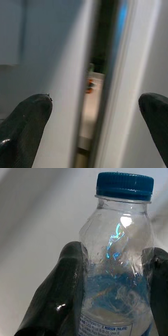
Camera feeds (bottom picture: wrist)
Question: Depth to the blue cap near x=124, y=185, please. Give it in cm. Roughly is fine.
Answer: 8 cm

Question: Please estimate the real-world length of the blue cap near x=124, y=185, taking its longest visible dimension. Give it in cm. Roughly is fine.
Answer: 3 cm

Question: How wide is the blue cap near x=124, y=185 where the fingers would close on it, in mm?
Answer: 11 mm

